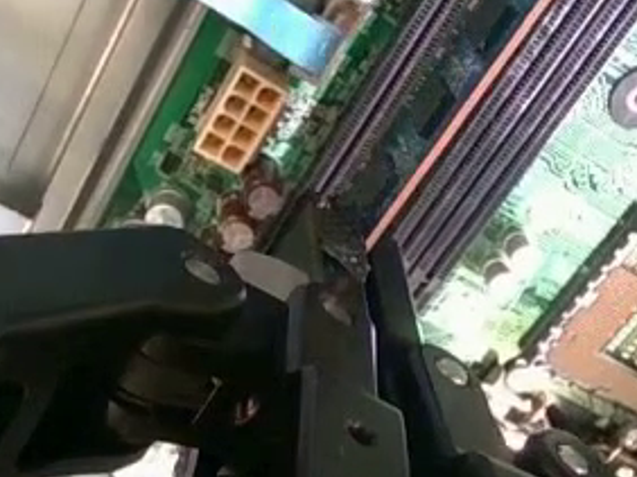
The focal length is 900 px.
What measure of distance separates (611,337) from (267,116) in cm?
9.4

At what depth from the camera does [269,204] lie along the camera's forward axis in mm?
171

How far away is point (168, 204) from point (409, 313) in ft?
0.197

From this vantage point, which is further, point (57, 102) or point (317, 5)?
point (57, 102)

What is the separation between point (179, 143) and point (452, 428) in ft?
0.298

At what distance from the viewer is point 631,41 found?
0.174 m

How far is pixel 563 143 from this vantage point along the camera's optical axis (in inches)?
7.17

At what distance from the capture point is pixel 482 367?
8.03 inches

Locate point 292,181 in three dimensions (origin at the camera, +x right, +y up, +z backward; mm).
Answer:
(-5, 11, -173)

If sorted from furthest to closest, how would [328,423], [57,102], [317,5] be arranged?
[57,102] → [317,5] → [328,423]

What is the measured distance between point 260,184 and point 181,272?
61 mm

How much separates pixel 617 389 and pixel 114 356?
142 mm

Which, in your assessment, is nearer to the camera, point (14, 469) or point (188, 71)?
point (14, 469)

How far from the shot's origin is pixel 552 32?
16.6cm

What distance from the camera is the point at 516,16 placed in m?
0.165

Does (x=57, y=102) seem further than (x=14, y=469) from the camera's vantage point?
Yes

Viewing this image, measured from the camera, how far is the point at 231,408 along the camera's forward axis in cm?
11.4

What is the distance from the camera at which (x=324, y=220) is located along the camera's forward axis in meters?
0.154

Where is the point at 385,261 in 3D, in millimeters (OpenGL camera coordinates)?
(11, -4, -150)

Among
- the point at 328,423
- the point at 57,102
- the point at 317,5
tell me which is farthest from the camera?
the point at 57,102

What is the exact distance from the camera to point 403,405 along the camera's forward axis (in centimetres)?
11.7

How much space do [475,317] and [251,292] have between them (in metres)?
0.088

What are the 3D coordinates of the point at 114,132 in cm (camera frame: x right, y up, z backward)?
(-4.2, 2.2, -18.6)
